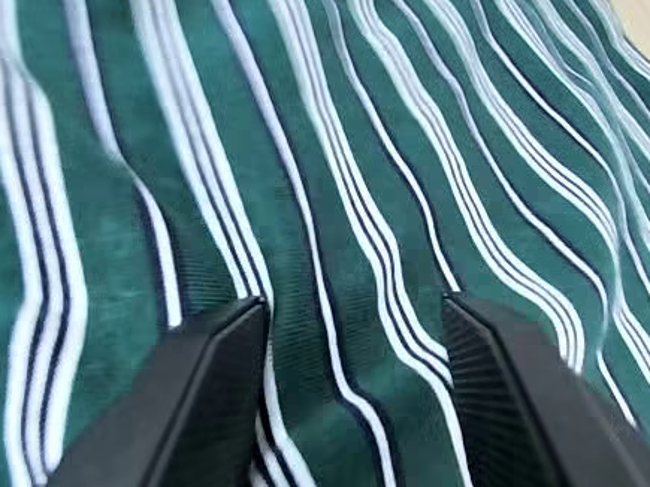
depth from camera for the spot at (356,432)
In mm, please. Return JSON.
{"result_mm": 95}
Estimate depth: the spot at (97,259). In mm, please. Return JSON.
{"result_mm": 102}
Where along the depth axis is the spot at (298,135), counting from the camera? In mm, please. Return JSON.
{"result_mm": 130}
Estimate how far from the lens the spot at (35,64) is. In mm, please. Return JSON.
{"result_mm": 118}
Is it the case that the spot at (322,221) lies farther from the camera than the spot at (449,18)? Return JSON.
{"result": false}
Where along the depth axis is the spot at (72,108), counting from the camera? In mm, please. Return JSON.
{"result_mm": 116}
